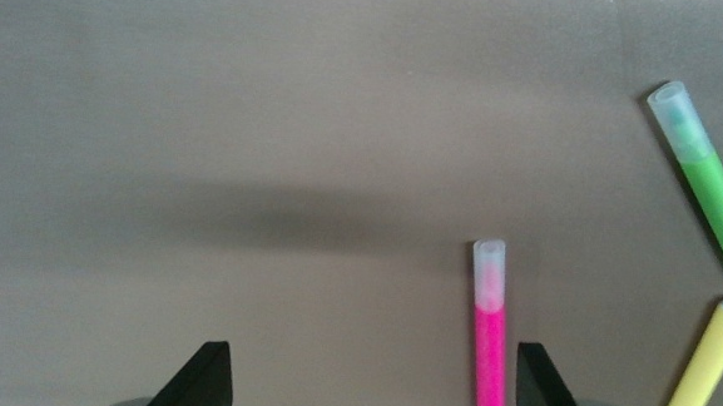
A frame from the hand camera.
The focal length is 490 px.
[request] Shifting the gripper to the camera's left: is that moving closer to the pink marker at 489,252?
[reply] no
[request] Which side of the image centre has room free of the green marker at 669,102, right or left?
[reply] left
[request] Sorting the image centre and the pink marker at 489,252 by x descending, which comes first, the object or the centre?
[reply] the object
[request] With pixel rows counted downward from the top edge, which has the larger row number, the green marker at 669,102 or the pink marker at 489,252?
[reply] the pink marker
